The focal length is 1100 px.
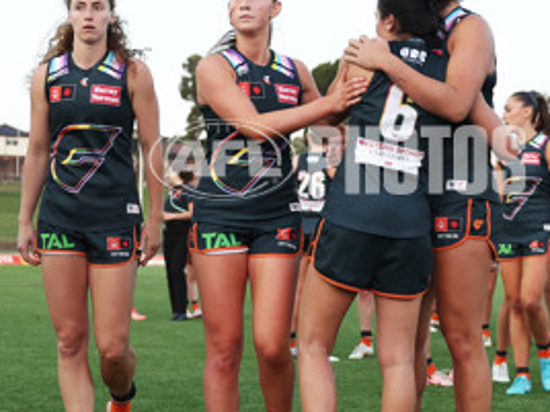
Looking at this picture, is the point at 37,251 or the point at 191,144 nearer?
the point at 37,251

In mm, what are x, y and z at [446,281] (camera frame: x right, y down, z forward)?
(716, 317, 4588)

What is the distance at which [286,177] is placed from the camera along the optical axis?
496cm

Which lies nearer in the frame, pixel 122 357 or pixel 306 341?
pixel 306 341

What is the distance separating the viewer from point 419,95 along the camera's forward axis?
434 cm

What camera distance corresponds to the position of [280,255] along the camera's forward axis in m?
4.84

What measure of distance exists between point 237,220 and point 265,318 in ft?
1.46

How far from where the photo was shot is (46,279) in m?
5.19

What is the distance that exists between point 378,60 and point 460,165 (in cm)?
60

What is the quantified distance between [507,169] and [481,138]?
4.50 metres

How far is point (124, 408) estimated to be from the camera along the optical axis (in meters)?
5.78

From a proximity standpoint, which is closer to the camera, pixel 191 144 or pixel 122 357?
pixel 122 357

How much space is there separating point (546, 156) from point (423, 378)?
3.92 meters

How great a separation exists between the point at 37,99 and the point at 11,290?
17.9 metres

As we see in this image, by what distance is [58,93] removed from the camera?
17.2 feet

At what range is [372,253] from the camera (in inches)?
174

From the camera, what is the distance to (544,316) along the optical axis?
874cm

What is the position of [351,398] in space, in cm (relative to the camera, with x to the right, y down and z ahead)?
(57, 141, 814)

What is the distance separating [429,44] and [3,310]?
13.6m

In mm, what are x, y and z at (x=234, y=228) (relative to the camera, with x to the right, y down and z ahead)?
(-173, 98, 4852)

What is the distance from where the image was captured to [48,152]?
17.7ft

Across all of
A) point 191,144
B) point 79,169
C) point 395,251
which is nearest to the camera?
point 395,251

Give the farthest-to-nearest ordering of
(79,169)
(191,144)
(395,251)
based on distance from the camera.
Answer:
(191,144)
(79,169)
(395,251)
